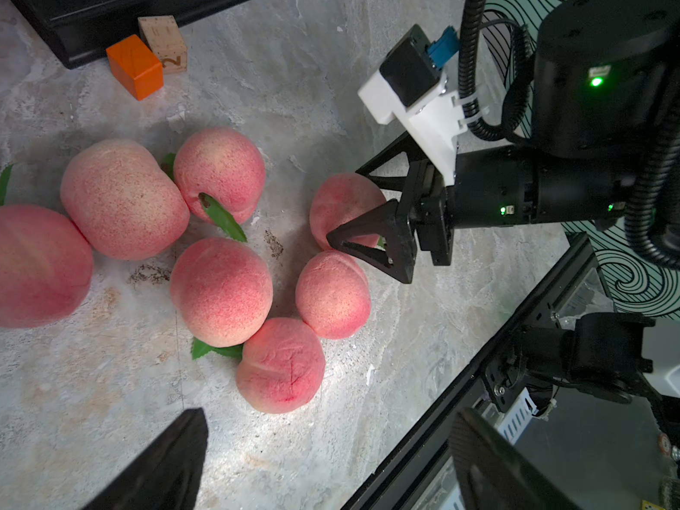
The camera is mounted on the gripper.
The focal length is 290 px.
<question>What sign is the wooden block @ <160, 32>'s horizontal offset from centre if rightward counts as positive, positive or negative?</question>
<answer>negative</answer>
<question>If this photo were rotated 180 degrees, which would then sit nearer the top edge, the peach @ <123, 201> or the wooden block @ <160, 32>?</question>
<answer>the peach</answer>
